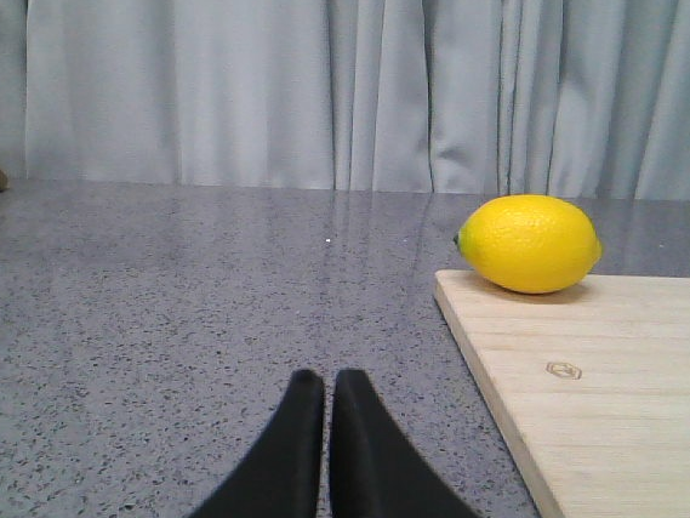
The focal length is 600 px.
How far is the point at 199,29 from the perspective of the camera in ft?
2.19

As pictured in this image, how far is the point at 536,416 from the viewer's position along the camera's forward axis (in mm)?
270

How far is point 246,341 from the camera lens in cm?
35.9

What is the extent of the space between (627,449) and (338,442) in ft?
0.66

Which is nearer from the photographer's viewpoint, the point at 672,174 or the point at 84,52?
the point at 84,52

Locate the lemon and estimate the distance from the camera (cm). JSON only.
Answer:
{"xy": [531, 243], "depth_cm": 37.0}

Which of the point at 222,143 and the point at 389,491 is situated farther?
the point at 222,143

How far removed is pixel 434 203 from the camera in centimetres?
69.1

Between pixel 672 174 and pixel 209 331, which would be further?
pixel 672 174

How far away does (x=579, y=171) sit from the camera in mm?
744

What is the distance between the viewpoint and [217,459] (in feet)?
0.85

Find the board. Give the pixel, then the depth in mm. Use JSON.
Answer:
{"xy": [597, 387], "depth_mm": 298}

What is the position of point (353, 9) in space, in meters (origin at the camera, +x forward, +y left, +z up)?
(0.670, -0.009, 0.282)

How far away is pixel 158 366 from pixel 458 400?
162mm

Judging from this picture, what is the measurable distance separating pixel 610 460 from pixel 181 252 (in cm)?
36.0

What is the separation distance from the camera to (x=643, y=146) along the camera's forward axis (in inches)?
29.44

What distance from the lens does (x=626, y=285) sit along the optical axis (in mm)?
430

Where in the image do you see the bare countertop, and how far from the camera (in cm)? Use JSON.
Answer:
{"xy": [184, 317], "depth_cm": 38.5}

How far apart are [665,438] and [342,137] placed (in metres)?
0.53

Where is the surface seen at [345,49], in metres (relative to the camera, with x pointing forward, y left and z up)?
(0.689, 0.000, 0.243)
